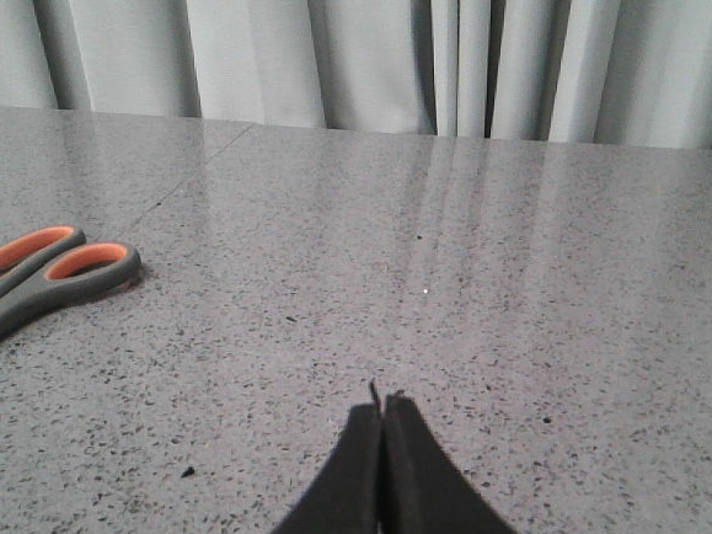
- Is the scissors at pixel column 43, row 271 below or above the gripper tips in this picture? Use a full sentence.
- In the picture, the scissors at pixel column 43, row 271 is above the gripper tips.
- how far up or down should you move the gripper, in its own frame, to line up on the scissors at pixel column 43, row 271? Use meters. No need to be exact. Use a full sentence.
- The up/down offset of the scissors at pixel column 43, row 271 from the tool axis, in gripper coordinates, is 0.03 meters down.
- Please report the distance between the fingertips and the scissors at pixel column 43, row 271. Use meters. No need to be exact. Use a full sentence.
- Measured from the fingertips, the scissors at pixel column 43, row 271 is 0.25 meters away.
